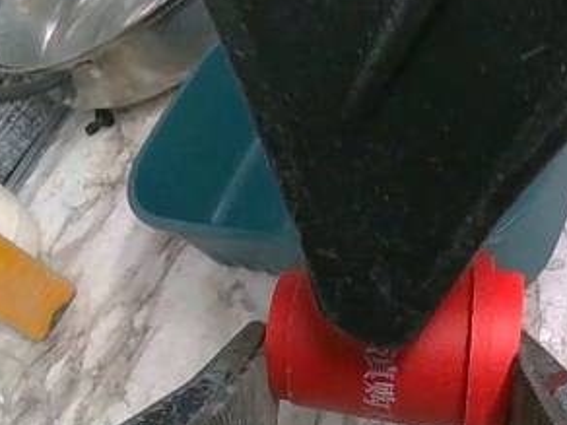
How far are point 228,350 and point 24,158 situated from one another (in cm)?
58.7

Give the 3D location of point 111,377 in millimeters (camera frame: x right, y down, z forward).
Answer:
(-97, 95, 450)

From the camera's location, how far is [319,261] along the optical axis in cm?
10.4

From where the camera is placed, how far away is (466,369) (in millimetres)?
119

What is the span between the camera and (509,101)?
8.9 centimetres

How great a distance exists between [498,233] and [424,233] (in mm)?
198

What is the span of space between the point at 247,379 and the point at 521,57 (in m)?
0.061

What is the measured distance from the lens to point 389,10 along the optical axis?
0.287 ft

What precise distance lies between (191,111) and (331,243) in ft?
1.240

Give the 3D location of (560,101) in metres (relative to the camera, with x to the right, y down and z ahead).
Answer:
(0.032, -0.013, 0.085)

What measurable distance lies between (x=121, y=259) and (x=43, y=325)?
61mm

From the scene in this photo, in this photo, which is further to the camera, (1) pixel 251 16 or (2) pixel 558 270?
(2) pixel 558 270

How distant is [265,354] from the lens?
132mm

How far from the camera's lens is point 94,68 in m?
0.547

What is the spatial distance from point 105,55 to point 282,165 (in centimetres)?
46.3

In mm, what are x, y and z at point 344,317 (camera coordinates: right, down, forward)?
(9, 15, 108)

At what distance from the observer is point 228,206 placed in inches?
18.80

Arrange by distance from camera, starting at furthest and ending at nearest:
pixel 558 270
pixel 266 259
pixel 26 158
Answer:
1. pixel 26 158
2. pixel 266 259
3. pixel 558 270

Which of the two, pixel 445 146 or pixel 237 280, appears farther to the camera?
pixel 237 280

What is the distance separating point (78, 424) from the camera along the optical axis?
442 millimetres

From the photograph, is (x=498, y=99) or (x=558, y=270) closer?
(x=498, y=99)

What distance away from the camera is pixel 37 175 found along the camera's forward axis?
0.629 m

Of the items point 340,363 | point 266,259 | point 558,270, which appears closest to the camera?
point 340,363
